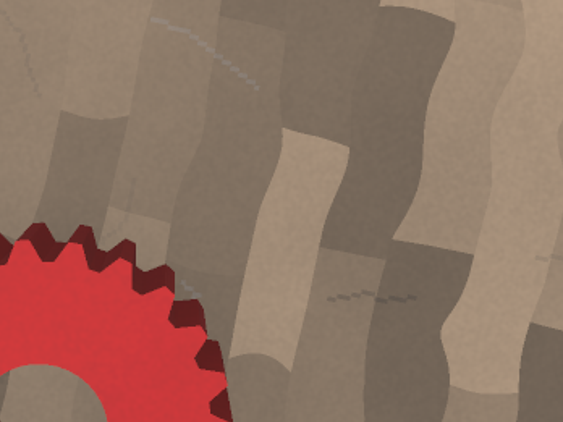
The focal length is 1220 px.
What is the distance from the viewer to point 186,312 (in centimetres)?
14.5

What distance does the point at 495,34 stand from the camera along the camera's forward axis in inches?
6.05

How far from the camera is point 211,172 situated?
5.99 inches

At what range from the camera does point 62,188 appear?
0.494 feet
